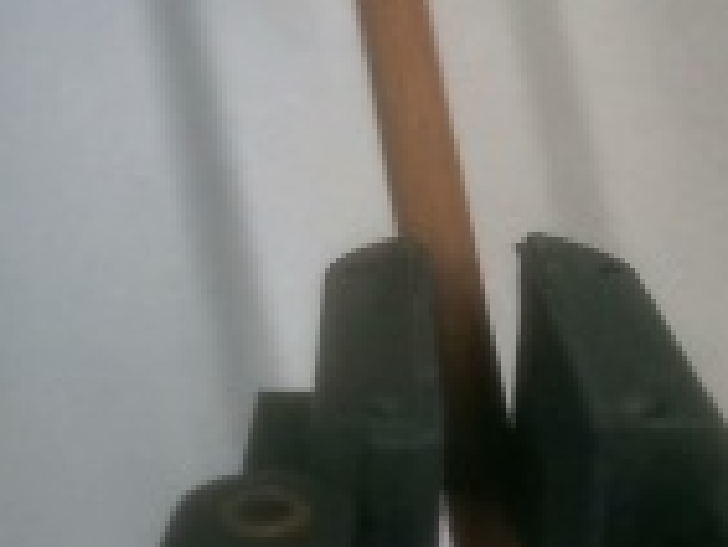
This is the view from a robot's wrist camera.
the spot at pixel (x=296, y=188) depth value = 176mm
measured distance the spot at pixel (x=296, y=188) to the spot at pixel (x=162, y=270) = 24mm
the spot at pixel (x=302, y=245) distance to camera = 175mm
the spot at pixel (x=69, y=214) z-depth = 172mm
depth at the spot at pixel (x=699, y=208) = 182mm
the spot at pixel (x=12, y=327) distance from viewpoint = 169mm
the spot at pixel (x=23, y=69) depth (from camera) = 174mm
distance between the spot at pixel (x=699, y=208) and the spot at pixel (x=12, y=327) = 110mm
